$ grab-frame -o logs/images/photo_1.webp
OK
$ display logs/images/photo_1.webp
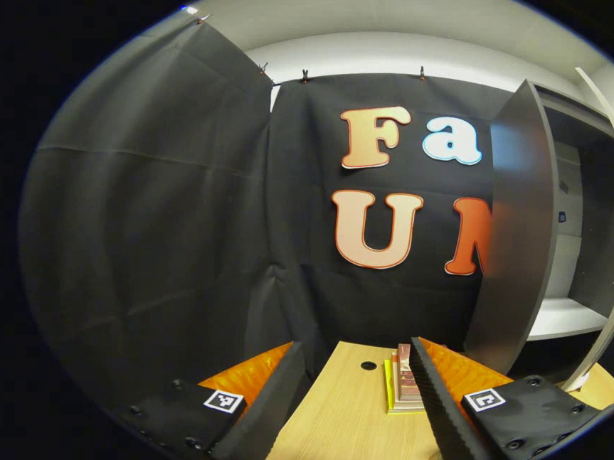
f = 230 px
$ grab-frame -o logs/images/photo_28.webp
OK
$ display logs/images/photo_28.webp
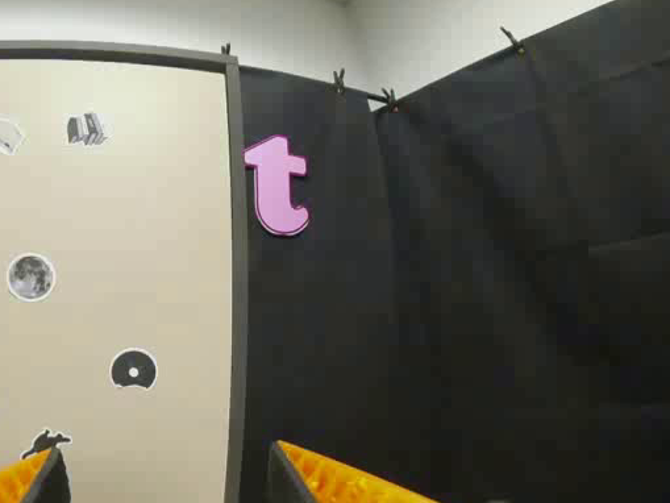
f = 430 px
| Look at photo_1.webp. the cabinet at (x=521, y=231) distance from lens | 32.0 cm. |
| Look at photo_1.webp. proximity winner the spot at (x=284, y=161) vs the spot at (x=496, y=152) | The spot at (x=496, y=152). |
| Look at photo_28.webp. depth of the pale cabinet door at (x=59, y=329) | 31.7 cm. |
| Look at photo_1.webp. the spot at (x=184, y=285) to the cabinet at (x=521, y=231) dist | 80.7 cm. |
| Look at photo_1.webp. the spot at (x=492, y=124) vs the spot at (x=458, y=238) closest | The spot at (x=492, y=124). |
